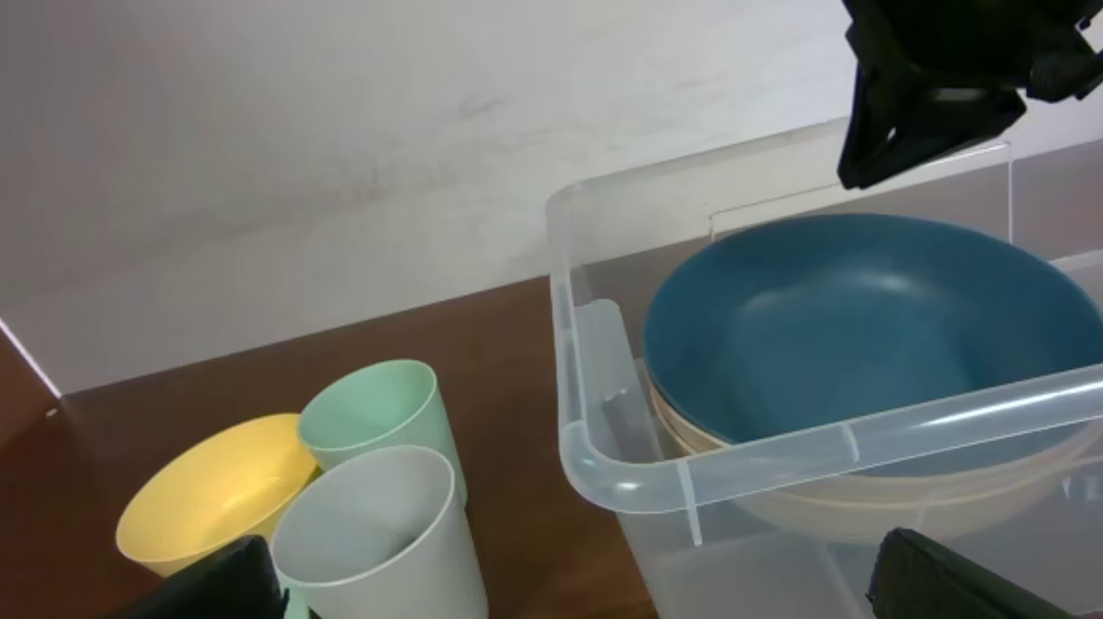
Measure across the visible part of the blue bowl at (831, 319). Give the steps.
True size ≈ 20.4 cm
Opposite edges: (644, 358), (1053, 267)
Size in pixels = √((1053 - 644)² + (358 - 267)²) = 419 px
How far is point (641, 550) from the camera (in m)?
0.194
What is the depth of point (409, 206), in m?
0.579
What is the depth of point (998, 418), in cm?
16.5
